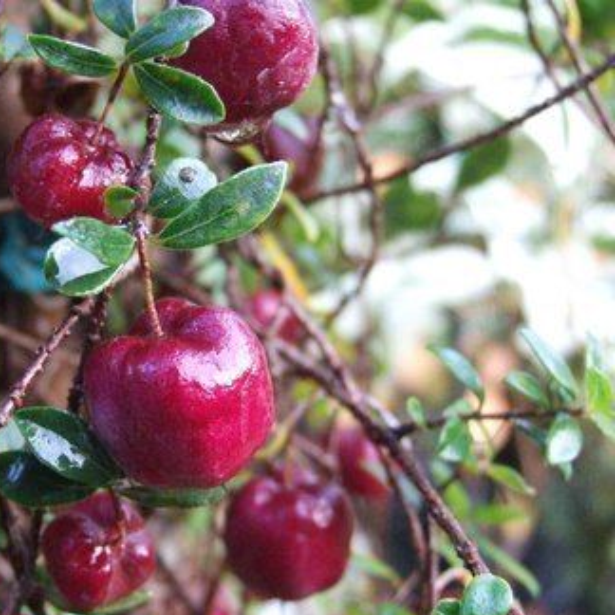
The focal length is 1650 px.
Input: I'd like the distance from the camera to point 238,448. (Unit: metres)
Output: That's 0.136 m.
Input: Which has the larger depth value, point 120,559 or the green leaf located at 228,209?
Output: Farther: point 120,559
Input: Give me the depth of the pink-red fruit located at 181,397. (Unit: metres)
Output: Its depth is about 0.132 m.
